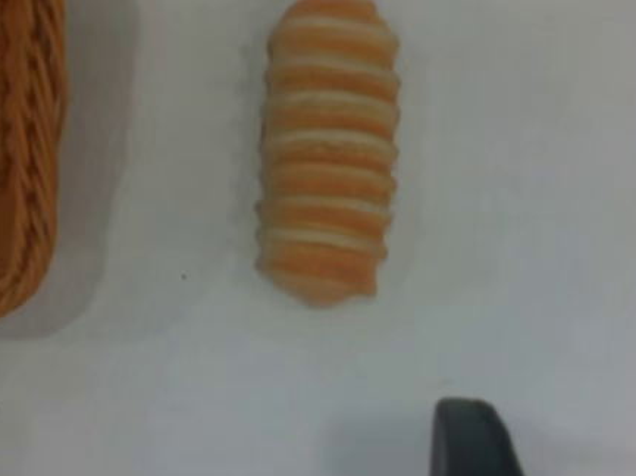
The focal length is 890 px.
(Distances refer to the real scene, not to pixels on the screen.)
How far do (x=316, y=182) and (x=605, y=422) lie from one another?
17.0 centimetres

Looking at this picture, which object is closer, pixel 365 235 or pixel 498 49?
pixel 365 235

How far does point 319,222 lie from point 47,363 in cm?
14.1

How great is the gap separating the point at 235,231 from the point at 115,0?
0.439 ft

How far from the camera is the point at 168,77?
43.8cm

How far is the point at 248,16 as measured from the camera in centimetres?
44.7

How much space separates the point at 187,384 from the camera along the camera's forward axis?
1.329ft

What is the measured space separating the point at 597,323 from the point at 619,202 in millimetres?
60

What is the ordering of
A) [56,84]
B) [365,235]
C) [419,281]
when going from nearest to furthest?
[56,84] < [365,235] < [419,281]

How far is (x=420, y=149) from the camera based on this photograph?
0.437m

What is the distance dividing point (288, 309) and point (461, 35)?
162 millimetres

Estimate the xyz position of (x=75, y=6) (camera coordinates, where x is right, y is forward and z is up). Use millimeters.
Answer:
(-121, 443, 116)

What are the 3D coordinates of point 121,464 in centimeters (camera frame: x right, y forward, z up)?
(-8.8, 39.6, -10.2)

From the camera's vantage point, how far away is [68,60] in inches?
17.19

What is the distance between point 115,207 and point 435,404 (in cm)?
17.5

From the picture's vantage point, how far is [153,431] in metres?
0.400

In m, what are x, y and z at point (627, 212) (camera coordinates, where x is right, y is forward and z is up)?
(0.146, 0.436, 0.012)

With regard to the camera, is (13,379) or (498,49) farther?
(498,49)

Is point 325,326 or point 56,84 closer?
point 56,84

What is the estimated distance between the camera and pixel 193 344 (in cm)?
40.9

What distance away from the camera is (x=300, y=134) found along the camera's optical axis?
393mm

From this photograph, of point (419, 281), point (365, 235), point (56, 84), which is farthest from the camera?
point (419, 281)

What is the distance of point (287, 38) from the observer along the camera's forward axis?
0.412m
